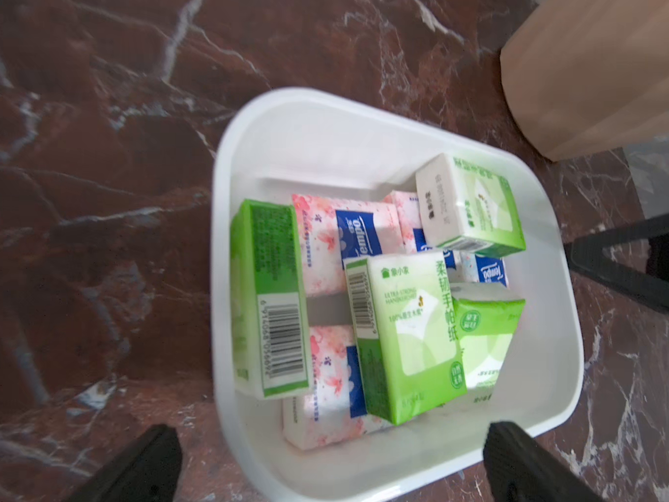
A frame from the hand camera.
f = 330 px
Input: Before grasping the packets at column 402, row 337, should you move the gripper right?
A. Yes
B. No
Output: A. Yes
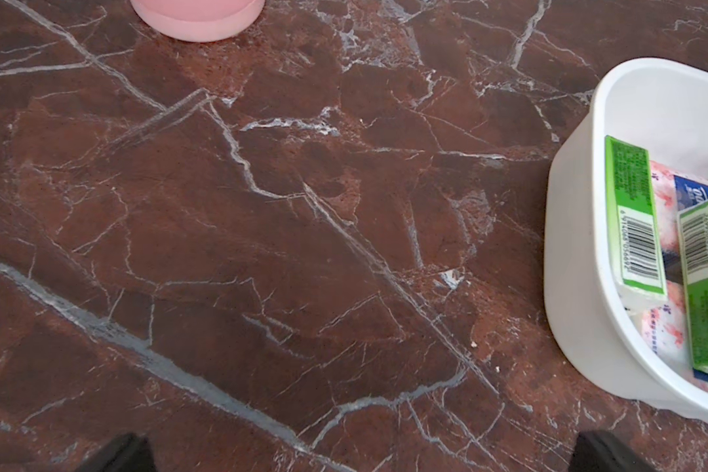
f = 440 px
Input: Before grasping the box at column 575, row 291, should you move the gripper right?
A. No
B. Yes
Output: B. Yes
